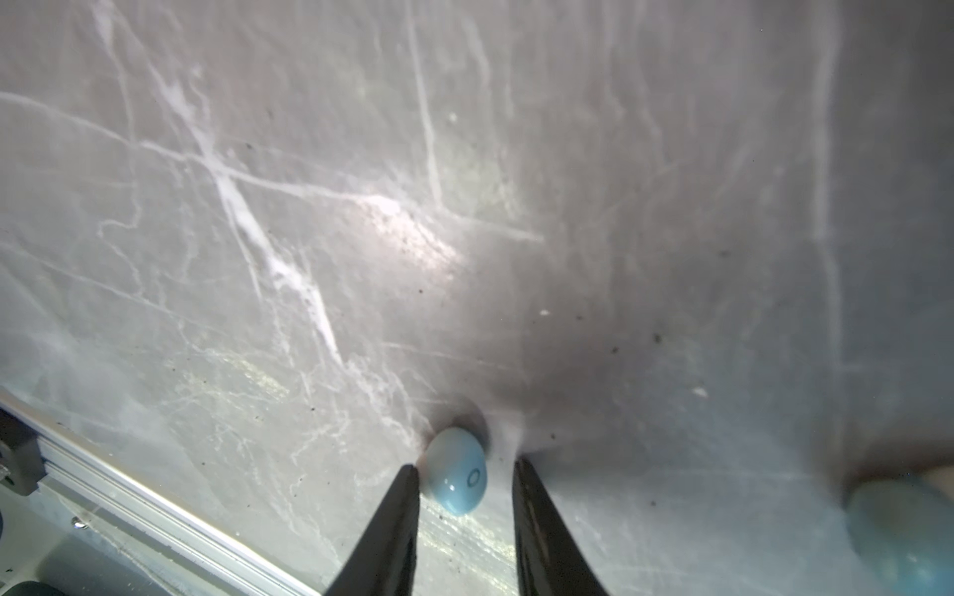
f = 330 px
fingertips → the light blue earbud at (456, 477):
1.0cm
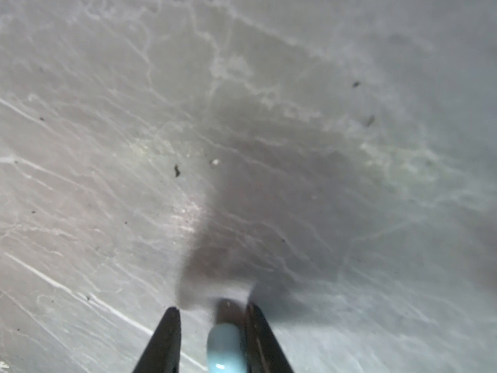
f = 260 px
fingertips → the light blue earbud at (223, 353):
1.1cm
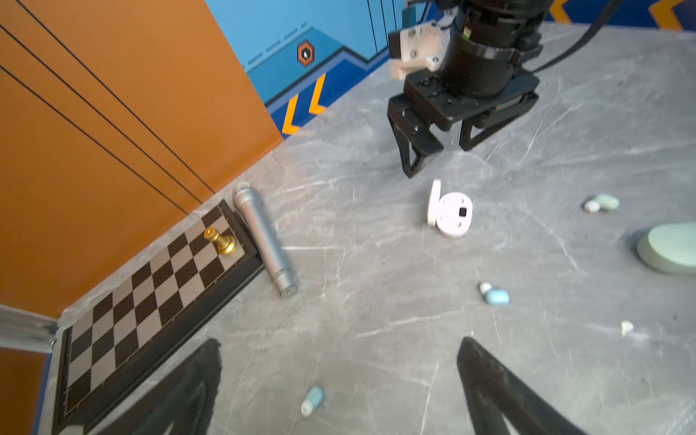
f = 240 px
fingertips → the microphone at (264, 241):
30.3cm
